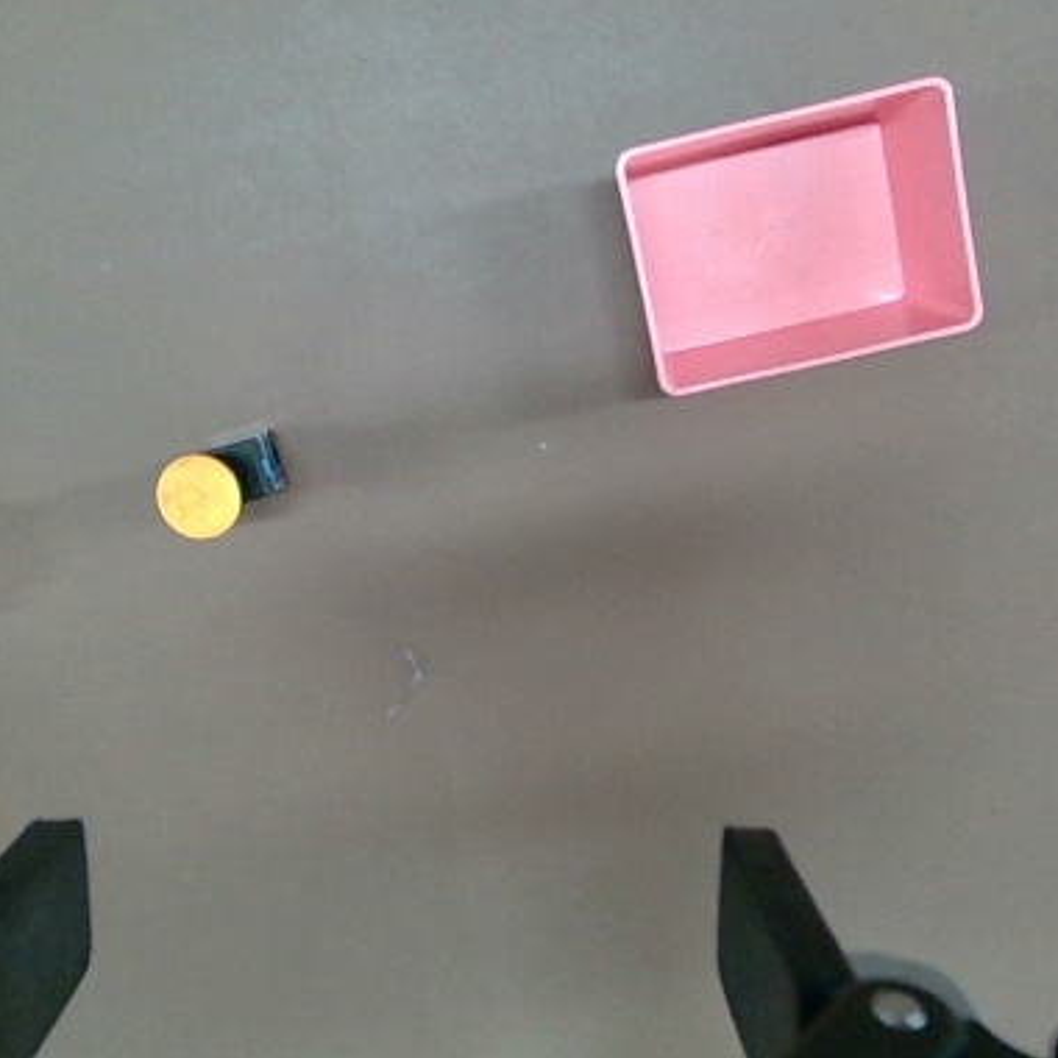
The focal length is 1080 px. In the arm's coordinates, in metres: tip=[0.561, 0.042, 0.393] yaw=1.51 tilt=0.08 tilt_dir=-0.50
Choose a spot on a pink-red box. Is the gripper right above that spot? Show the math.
Pink-red box: pixel (800, 240)
Where the gripper would land: (482, 437)
Offset right in the picture: about 0.157 m
Offset up in the picture: about 0.098 m
Picture right, in the arm's axes = (cos(yaw), sin(yaw)) = (cos(1.51), sin(1.51)) = (0.061, 0.998)
Picture up, in the arm's axes = (-sin(yaw), cos(yaw)) = (-0.998, 0.061)
Move = offset right * picture right + offset up * picture up = 0.157 * (0.061, 0.998) + 0.098 * (-0.998, 0.061) = (-0.088, 0.163) m
Target = tip + move = (0.561, 0.042) + (-0.088, 0.163) = (0.473, 0.205) m
Distance to move = sqrt((-0.088)^2 + 0.163^2) = 0.185 m
Lined up (within 0.02 m)? 0.185 >= 0.02, so no
